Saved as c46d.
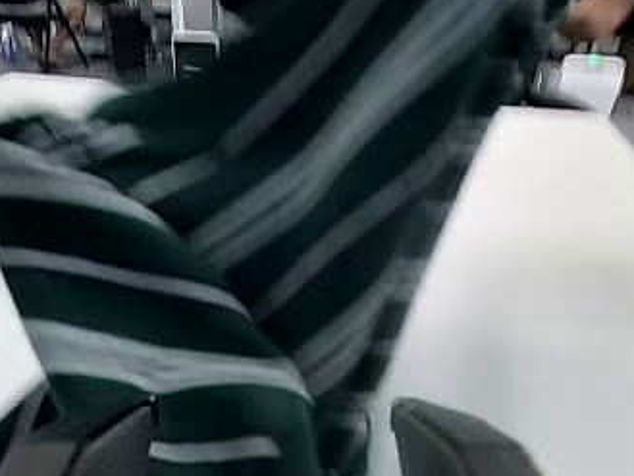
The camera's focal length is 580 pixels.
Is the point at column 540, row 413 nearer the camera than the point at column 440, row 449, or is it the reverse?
The point at column 440, row 449.
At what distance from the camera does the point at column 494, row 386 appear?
0.248 metres.
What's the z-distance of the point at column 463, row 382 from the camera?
0.247 metres.
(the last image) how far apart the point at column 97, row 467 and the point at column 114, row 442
0.006 metres.
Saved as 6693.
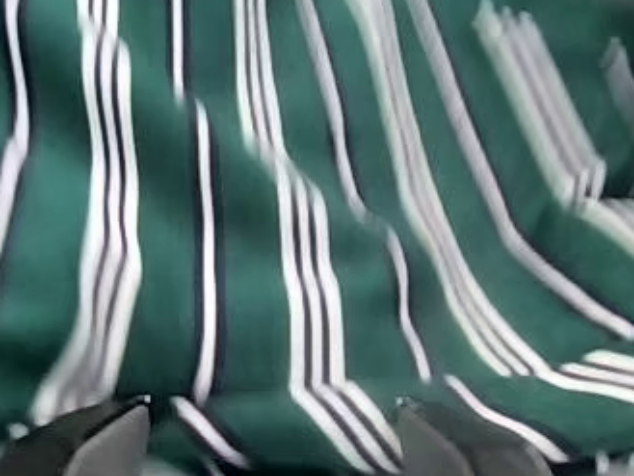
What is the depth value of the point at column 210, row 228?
0.124 metres.
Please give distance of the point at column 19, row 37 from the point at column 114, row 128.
0.030 metres.
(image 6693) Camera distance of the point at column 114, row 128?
0.128 metres.
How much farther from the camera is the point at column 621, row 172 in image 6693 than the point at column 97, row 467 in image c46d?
0.113 metres.
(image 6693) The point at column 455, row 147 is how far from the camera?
0.179 metres.
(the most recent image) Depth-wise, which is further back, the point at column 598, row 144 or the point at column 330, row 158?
The point at column 598, row 144.
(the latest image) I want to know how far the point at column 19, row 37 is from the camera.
0.133 metres.
